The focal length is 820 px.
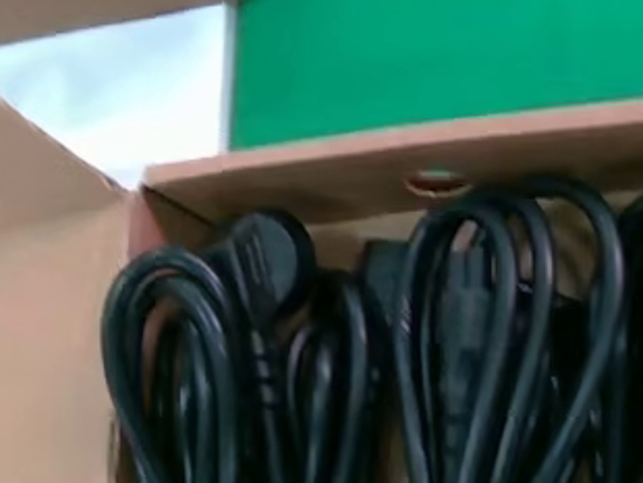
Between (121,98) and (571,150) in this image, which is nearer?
(571,150)

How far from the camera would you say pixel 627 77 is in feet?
0.80

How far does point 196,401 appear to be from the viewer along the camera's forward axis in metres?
0.23

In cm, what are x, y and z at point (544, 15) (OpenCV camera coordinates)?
(7.3, -7.4, 26.1)

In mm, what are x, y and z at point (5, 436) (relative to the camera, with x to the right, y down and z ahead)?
(-100, 62, 264)

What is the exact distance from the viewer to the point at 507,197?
218mm

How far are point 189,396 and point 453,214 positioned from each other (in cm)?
9.0

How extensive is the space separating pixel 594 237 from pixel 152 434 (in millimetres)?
135

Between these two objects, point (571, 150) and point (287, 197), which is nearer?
point (571, 150)

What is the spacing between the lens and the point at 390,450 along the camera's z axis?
23.7 cm

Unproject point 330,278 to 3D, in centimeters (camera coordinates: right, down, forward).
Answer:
(0.3, 1.1, 24.7)

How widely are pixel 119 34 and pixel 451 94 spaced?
0.14 metres

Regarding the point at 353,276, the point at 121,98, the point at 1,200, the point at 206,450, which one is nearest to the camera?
the point at 206,450

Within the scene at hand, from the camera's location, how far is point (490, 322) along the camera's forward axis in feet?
0.66

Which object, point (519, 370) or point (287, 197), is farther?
point (287, 197)

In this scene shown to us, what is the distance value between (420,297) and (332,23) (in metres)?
0.12

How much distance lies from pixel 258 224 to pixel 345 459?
0.234 ft

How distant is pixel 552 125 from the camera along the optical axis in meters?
0.20

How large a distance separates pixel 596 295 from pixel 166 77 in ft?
0.60

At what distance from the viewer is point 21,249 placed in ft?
0.92

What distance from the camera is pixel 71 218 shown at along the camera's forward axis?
269 millimetres

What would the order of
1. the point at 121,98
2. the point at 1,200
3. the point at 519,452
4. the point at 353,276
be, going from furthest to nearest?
1. the point at 121,98
2. the point at 1,200
3. the point at 353,276
4. the point at 519,452

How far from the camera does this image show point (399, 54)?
0.918 feet
